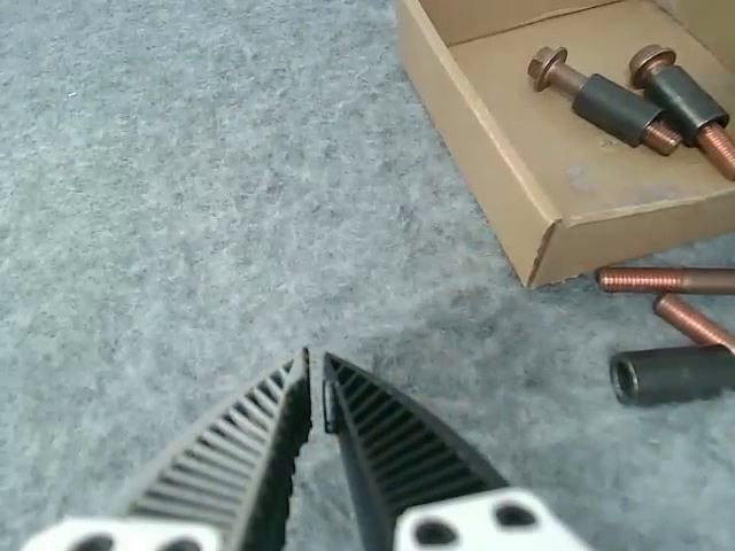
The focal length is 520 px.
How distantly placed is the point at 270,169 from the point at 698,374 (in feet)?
0.564

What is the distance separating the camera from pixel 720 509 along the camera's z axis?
0.149m

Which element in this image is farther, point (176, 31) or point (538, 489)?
point (176, 31)

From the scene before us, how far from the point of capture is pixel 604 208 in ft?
0.662

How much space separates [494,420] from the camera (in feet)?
0.544

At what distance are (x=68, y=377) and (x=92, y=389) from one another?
0.037ft

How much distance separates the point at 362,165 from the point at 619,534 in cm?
15.7

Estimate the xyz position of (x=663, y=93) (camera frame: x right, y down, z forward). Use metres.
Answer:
(0.122, -0.077, 0.213)

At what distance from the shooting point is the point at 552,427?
0.164 meters

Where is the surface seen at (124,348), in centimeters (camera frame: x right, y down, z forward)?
(-8.6, 2.4, 18.4)

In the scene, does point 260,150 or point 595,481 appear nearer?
point 595,481

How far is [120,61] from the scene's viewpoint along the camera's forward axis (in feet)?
0.827

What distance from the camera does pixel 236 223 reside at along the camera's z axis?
0.206 metres

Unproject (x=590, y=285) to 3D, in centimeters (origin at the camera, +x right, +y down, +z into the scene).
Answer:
(8.1, 0.2, 18.6)

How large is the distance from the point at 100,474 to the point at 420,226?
0.139 m

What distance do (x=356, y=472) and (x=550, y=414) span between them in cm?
9.3

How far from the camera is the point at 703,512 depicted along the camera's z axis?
14.9cm

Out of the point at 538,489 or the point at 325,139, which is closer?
the point at 538,489

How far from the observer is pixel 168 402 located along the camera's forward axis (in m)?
0.173

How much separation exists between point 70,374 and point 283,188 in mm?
104

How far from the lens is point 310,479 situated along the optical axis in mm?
157
